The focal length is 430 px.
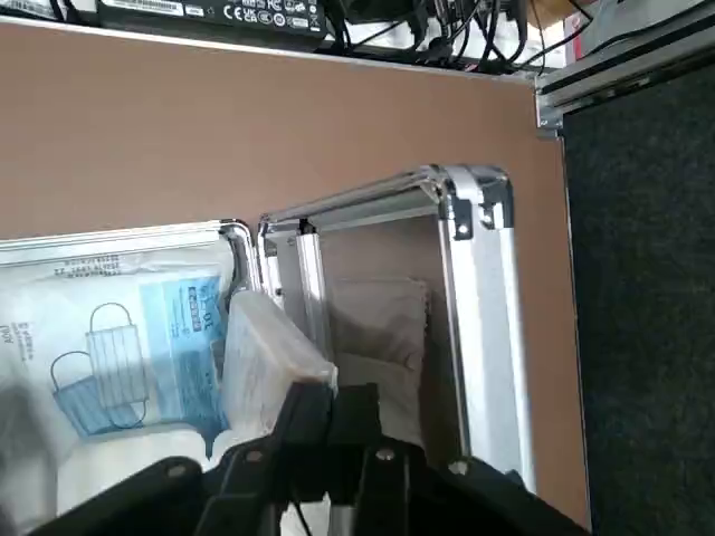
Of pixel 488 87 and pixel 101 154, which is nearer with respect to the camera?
pixel 101 154

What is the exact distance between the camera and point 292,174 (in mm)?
406

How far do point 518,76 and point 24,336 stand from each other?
0.580m

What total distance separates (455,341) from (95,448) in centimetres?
23.1

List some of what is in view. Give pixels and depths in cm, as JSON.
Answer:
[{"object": "blue panel", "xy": [183, 336], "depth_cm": 26.6}, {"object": "medical kit lid", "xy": [487, 324], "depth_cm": 14.4}, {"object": "open medical kit", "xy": [133, 238], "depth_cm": 24.3}]

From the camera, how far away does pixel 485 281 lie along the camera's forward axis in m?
0.143

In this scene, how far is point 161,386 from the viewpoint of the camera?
263 mm

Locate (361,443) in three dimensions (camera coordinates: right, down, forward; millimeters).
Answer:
(0, 44, 110)

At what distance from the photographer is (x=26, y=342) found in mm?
231

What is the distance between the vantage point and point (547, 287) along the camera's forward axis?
58.1 centimetres

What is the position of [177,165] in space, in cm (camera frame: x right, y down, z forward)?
(-15.2, -8.9, 35.7)

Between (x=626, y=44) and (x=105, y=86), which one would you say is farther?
(x=626, y=44)

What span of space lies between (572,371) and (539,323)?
10.2 centimetres

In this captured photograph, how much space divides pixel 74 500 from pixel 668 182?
26.27 inches

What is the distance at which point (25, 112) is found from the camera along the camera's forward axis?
0.308 meters

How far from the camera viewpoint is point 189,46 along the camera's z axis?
0.361 m

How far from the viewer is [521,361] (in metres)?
0.153

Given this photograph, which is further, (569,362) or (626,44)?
(569,362)
